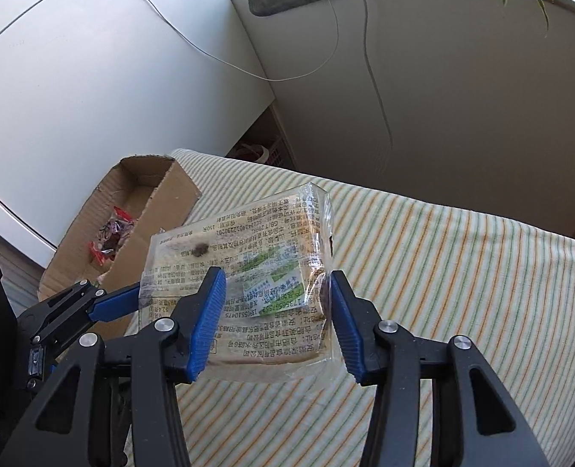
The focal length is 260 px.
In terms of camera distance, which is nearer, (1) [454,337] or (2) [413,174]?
(1) [454,337]

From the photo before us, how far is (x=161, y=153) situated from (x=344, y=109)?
41.9 centimetres

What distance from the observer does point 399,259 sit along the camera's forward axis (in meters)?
0.21

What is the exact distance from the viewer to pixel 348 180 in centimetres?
77.7

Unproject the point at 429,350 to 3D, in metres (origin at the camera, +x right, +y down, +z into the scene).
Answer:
(0.046, 0.039, 0.071)

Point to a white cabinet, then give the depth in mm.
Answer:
(79, 68), 249 mm

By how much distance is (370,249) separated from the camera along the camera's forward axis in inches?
8.62

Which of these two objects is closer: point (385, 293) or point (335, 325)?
point (335, 325)

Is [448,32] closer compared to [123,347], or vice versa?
[123,347]

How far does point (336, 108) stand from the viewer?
1.868 ft

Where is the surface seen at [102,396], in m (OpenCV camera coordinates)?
(-0.050, 0.048, 0.049)

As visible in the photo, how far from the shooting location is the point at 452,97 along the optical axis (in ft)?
1.26

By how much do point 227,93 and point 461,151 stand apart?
0.55 metres

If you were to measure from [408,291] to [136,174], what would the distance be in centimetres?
40.9

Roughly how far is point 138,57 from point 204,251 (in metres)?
0.42

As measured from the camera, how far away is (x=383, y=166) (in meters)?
0.65

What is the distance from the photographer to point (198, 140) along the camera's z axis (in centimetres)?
50.8

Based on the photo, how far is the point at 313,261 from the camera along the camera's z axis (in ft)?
0.37

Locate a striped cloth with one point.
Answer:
[463,281]
